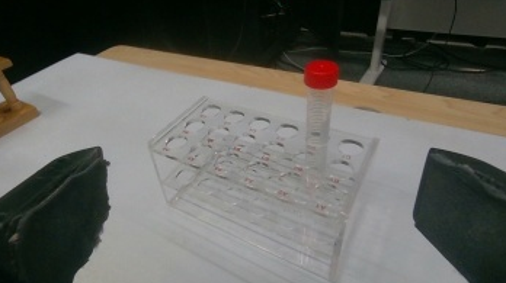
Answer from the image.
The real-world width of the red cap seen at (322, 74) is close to 0.8 in.
